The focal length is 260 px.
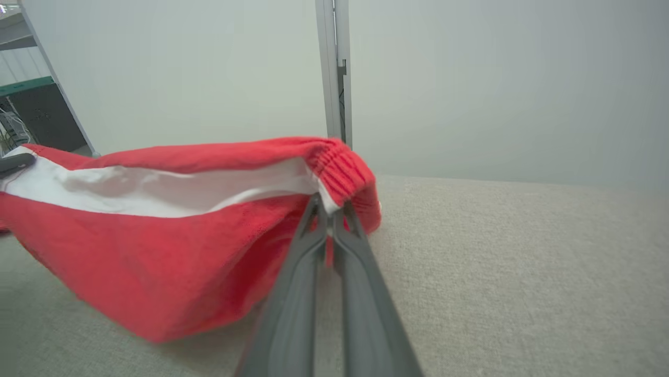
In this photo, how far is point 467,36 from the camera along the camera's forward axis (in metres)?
0.507

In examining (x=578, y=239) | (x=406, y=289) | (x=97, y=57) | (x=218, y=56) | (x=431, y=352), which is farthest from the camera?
(x=97, y=57)

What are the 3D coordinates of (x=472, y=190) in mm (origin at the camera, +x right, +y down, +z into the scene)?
(186, 7, 334)

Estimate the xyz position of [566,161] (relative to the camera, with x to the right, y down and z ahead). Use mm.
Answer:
(536, -55, 560)

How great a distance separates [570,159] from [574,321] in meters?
0.556

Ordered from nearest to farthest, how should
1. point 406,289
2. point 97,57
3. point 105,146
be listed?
1. point 406,289
2. point 97,57
3. point 105,146

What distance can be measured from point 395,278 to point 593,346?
0.444ft

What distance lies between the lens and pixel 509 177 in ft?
2.003

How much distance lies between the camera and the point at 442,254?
0.232 m

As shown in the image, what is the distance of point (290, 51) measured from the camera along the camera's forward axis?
0.599 meters

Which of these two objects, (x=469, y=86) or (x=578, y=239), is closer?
(x=578, y=239)

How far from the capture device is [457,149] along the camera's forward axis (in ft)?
2.023

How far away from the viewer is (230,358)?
168 mm

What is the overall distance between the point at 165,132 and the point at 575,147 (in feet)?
3.652

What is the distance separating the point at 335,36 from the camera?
57.1cm

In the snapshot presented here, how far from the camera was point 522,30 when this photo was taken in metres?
0.478

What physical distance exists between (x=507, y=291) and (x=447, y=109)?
0.483 meters

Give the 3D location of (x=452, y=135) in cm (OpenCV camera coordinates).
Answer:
(28.8, -11.9, 60.4)

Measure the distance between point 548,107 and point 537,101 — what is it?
28mm

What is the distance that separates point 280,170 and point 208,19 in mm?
705

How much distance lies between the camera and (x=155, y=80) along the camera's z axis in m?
0.727

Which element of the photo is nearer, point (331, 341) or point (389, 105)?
point (331, 341)

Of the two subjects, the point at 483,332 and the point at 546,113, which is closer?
the point at 483,332
